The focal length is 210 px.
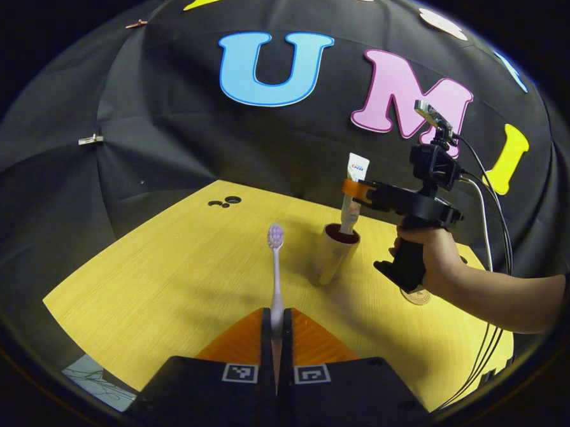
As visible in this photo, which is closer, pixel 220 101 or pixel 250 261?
pixel 250 261

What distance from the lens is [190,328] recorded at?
22.2 cm

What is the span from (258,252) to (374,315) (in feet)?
0.902

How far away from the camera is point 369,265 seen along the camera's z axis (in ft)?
1.426

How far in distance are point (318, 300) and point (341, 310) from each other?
4.7cm

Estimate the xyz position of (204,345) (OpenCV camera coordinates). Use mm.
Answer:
(-106, 200, 202)

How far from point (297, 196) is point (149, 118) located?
25.43 inches

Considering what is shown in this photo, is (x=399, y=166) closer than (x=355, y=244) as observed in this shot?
No

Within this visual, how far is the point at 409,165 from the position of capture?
524 mm

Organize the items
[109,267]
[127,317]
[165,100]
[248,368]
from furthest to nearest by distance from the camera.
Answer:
[165,100], [109,267], [127,317], [248,368]

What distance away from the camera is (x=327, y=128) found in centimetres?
53.1

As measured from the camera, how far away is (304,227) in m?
0.556

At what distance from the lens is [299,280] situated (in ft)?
1.195

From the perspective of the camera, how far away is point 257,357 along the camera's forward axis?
0.071 meters

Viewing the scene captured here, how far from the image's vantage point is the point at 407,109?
420mm

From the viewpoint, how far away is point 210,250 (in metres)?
0.395

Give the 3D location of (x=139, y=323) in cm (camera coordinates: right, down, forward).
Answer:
(-21.1, 17.9, 19.7)

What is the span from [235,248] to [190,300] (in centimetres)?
17.0

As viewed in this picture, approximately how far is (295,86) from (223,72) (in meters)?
0.222

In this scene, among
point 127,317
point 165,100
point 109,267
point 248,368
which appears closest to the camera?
point 248,368

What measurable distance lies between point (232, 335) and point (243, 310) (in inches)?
8.35

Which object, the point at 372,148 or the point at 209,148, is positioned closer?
the point at 372,148

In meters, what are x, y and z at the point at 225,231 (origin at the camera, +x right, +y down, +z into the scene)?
(-0.141, 0.049, 0.469)
